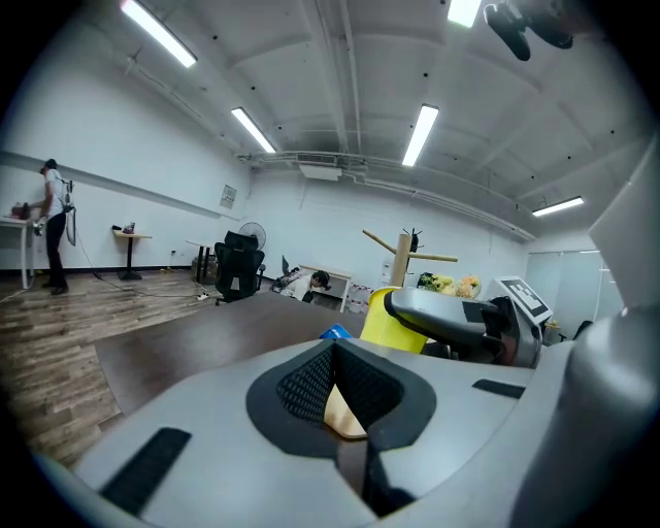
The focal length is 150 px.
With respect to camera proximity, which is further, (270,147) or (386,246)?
(270,147)

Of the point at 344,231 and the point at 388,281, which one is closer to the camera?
the point at 388,281

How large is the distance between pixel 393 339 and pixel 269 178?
489.2cm

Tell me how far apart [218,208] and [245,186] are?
1.11m

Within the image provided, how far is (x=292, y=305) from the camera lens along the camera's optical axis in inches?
28.95

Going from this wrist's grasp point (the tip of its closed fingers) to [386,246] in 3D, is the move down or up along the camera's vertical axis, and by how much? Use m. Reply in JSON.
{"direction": "up", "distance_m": 0.080}

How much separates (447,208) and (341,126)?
295.2 cm

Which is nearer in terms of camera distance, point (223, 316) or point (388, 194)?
point (223, 316)

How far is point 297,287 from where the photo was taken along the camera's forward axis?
2.05m

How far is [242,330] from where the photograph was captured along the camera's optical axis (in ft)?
1.37

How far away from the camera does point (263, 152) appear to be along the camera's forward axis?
291.4cm

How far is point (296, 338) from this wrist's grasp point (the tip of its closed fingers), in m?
0.41

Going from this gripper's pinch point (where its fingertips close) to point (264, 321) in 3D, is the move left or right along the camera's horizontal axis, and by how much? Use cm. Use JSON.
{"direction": "left", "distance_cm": 24.5}

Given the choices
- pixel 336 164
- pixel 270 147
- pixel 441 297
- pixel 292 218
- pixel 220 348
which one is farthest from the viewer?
pixel 292 218

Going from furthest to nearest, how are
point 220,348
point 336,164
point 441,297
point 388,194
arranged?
point 388,194 > point 336,164 > point 220,348 > point 441,297

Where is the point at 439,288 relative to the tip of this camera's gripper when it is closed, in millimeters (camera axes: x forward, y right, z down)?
(330, 342, 28)

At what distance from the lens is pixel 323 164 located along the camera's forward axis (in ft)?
9.57

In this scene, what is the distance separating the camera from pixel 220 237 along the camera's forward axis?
3.52 meters

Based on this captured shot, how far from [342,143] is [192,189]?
10.547 feet

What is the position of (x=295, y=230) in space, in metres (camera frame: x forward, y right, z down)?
(3.758, -0.879, -0.810)

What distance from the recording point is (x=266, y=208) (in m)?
3.92

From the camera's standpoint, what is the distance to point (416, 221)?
3257 millimetres

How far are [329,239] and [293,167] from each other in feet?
7.33

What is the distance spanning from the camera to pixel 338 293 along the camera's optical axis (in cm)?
351.2

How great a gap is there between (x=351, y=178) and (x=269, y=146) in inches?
78.80

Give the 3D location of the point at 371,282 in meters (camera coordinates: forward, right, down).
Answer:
(3.392, 0.906, 0.422)

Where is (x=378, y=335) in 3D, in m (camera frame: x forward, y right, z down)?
(0.115, 0.038, 0.058)
